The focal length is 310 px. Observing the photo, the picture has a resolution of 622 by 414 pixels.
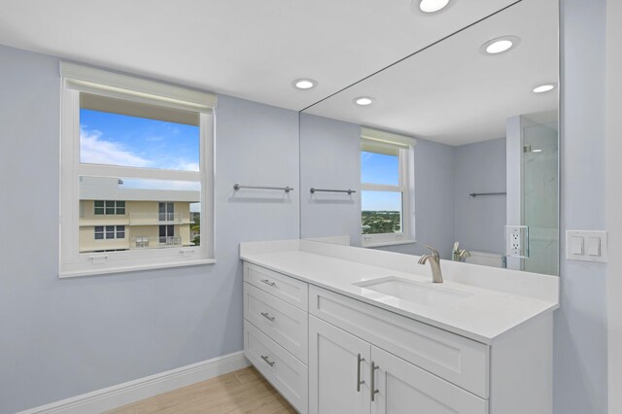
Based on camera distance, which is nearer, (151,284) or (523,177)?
(523,177)

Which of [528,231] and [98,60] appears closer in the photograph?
[528,231]

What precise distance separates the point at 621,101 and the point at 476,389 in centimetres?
116

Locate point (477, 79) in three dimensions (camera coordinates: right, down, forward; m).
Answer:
(0.87, -0.67, 1.59)

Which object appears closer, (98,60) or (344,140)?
(98,60)

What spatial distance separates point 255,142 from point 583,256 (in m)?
2.25

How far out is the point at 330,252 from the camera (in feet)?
8.34

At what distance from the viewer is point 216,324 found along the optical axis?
2424 millimetres

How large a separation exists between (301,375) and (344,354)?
0.45m

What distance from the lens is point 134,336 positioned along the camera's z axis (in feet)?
6.91

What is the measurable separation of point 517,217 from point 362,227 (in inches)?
42.2

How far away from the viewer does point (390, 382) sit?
1.24m

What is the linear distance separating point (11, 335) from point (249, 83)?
84.1 inches

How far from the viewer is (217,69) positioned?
2.05 metres

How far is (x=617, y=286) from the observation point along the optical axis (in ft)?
3.73

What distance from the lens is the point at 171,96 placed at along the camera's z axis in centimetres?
223

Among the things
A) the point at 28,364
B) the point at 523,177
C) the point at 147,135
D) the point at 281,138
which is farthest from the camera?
the point at 281,138

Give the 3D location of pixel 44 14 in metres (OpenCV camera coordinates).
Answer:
(-1.28, -0.93, 1.47)

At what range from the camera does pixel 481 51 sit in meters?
1.55

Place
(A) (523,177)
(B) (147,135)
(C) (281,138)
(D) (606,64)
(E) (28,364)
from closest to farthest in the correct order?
1. (D) (606,64)
2. (A) (523,177)
3. (E) (28,364)
4. (B) (147,135)
5. (C) (281,138)

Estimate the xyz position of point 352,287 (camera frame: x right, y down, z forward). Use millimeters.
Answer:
(204, 396, 1509)

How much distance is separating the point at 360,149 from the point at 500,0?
117 cm

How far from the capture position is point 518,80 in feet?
4.61
